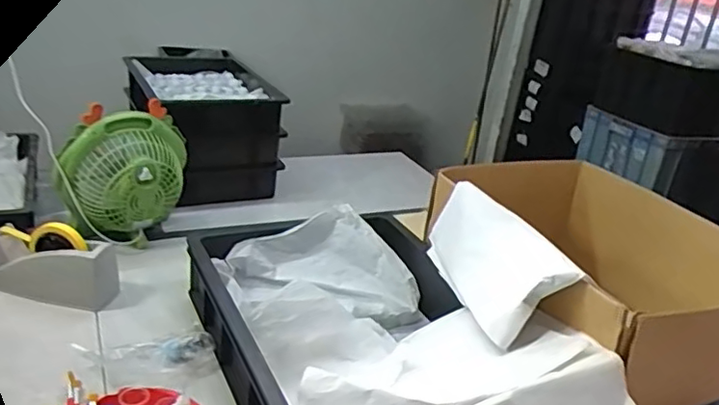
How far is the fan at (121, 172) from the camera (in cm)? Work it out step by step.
Edges: (135, 110), (135, 247)
Real size: about 27.8 cm
Size in the image = 247 - 110 = 137 px
Focal length: about 610 px
Depth = focal length * real size / size in the image = 610 * 27.8 / 137 = 123.8 cm
